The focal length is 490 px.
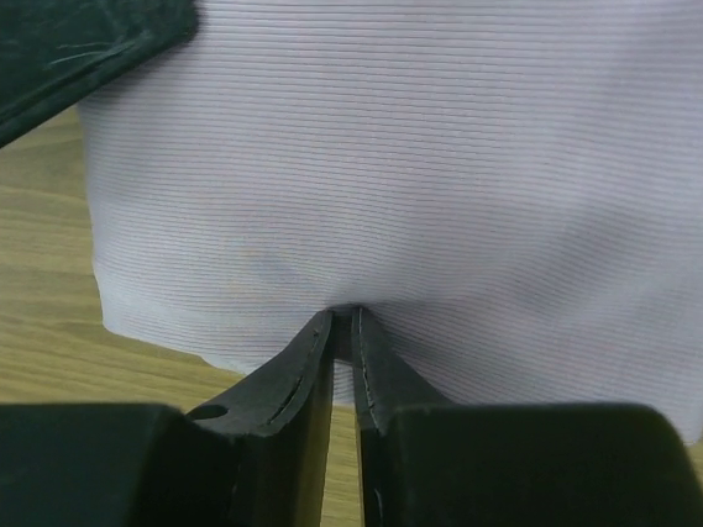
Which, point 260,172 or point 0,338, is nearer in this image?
point 260,172

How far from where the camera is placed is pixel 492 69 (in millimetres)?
115

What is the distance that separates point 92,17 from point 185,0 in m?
0.024

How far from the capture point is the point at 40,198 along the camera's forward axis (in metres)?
0.196

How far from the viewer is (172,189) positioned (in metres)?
0.149

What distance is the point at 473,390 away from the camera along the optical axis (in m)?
0.148

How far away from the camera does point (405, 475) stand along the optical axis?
0.107 feet

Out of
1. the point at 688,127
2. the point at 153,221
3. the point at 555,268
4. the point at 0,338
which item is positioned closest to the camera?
the point at 688,127

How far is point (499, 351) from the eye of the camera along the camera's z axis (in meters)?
0.142

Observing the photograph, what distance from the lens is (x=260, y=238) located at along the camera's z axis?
0.147m

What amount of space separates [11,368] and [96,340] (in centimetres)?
7.3

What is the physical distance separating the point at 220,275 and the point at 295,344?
5.2 cm

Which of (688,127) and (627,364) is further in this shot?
(627,364)

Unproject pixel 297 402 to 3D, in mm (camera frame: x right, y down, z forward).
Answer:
(-9, 23, 82)

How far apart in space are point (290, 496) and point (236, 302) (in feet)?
0.291

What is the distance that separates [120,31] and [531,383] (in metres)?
0.146

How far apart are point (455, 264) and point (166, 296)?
0.311ft

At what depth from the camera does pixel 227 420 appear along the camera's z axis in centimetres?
7.0

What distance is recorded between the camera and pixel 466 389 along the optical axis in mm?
148

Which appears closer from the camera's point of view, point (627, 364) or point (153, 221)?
point (627, 364)

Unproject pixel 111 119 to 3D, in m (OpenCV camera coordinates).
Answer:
(-0.073, -0.044, 0.148)

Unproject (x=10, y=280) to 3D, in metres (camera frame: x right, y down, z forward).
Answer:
(-0.156, 0.008, 0.224)

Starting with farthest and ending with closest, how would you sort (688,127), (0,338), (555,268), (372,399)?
(0,338) → (555,268) → (688,127) → (372,399)
